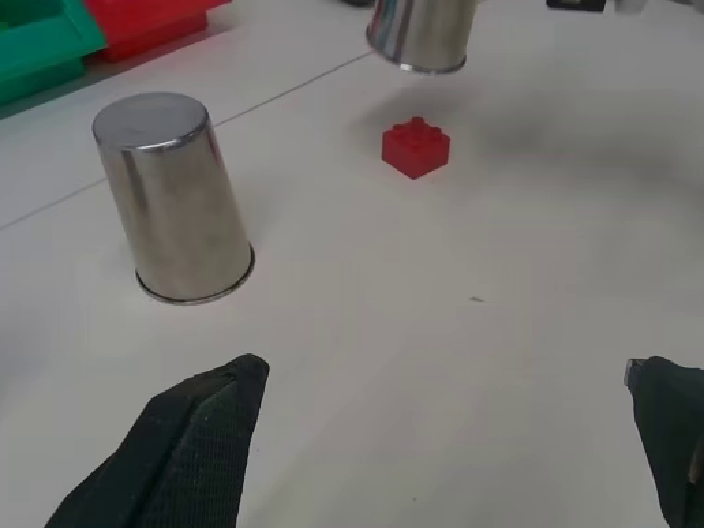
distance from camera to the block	33.9 centimeters
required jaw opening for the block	4.2 centimeters
